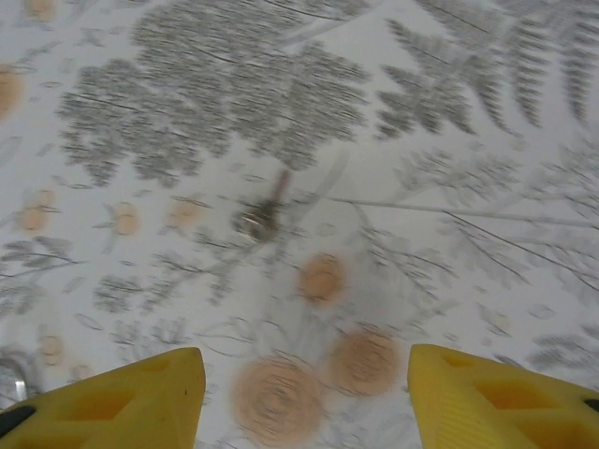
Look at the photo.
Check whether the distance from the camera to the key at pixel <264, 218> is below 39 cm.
Yes
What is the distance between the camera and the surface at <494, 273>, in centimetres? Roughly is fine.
15
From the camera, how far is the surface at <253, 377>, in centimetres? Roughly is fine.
16
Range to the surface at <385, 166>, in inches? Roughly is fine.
6
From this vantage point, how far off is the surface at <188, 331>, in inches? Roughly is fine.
6
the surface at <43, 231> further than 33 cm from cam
No
